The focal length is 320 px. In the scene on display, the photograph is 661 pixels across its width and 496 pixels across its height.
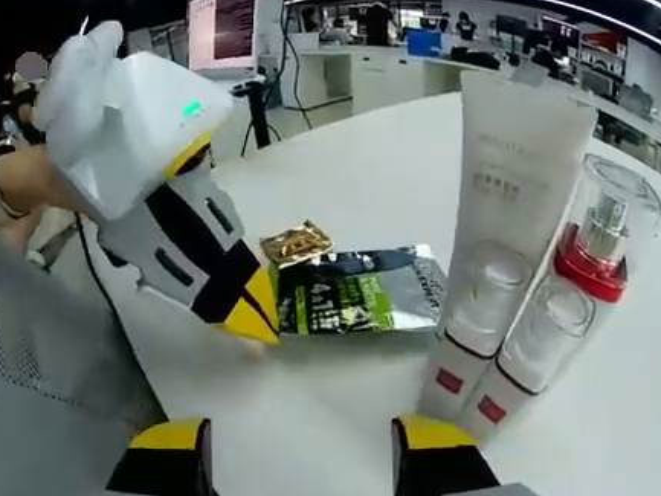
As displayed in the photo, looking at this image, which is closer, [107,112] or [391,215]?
[107,112]

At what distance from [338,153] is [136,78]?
46.0 cm

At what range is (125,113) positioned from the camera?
0.088 m

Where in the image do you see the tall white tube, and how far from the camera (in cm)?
(515, 171), 11.8 cm

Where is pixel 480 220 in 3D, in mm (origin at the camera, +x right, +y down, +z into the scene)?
(69, -14, 138)

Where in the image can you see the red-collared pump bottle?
(599, 248)

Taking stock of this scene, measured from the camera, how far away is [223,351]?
0.233 meters

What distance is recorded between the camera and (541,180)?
110mm

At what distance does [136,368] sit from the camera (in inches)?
8.99

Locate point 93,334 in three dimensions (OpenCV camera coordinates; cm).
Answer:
(-22.7, 7.9, 24.2)

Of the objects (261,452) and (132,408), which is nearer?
(261,452)

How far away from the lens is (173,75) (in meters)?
0.101

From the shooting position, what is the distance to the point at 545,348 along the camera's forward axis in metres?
0.102

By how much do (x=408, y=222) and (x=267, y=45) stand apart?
375.7cm

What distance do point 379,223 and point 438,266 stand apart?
0.317ft

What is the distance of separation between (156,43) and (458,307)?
5.963 metres

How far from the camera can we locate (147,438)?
81 millimetres

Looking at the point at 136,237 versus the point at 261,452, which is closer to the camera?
the point at 136,237

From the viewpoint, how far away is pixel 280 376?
0.704ft
